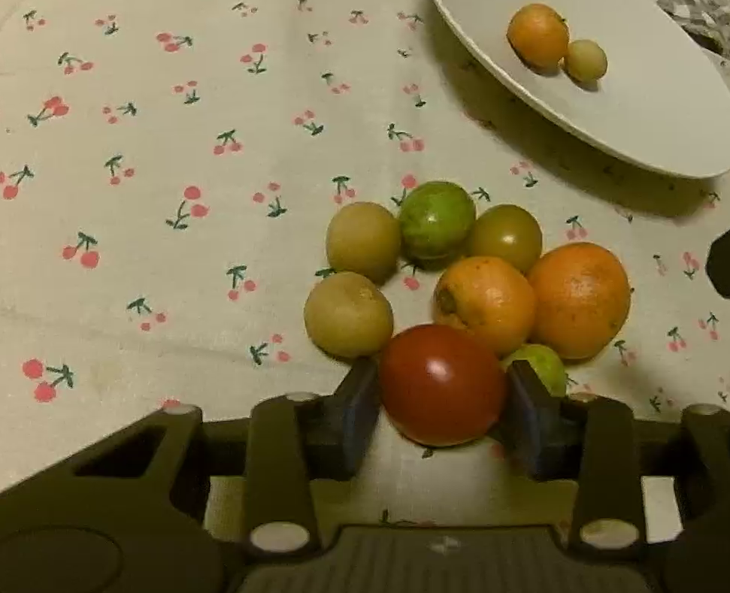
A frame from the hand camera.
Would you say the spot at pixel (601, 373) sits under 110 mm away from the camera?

No.

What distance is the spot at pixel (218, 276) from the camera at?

Close to 179 mm.

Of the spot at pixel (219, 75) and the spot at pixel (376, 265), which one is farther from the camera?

The spot at pixel (219, 75), by depth.

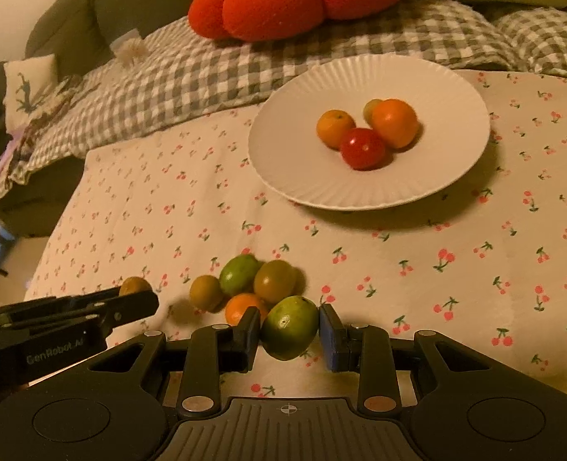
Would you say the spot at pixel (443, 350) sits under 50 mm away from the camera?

No.

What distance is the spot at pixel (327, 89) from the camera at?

Close to 303 mm.

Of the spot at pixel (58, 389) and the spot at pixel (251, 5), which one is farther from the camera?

The spot at pixel (251, 5), by depth.

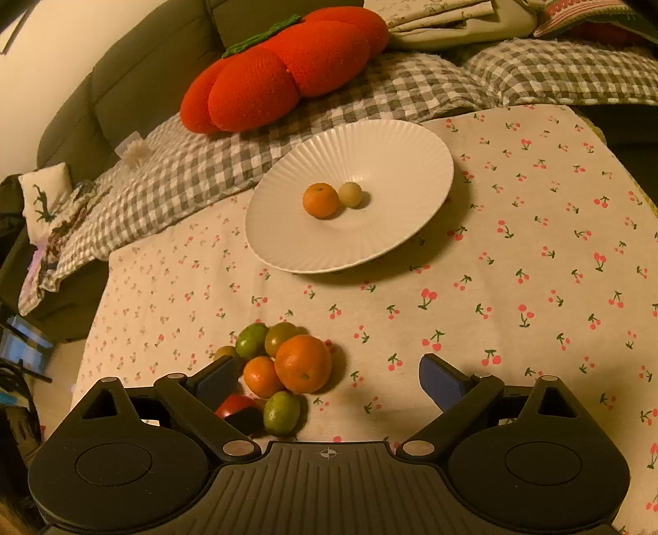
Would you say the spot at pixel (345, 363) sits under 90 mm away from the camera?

No.

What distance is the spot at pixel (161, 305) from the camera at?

Close to 363 mm.

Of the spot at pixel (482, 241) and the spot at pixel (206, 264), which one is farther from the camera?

The spot at pixel (206, 264), by depth.

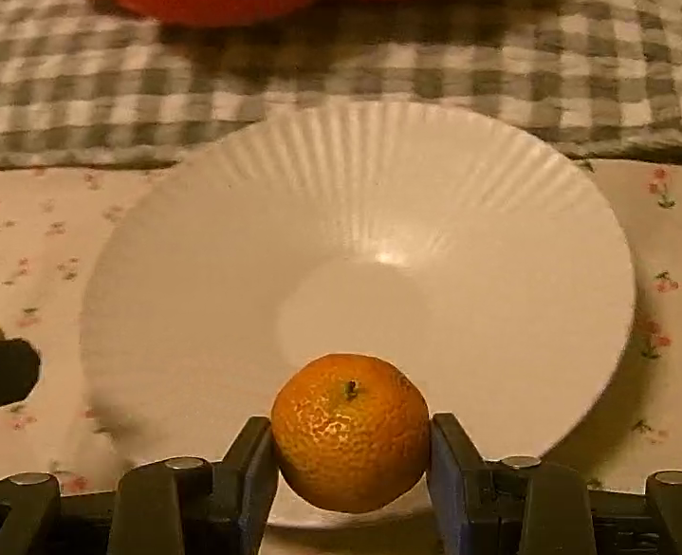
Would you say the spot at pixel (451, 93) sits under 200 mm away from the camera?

No.

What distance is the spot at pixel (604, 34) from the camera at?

Close to 351 mm.

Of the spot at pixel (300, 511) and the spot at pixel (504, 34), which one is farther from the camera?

The spot at pixel (504, 34), by depth.

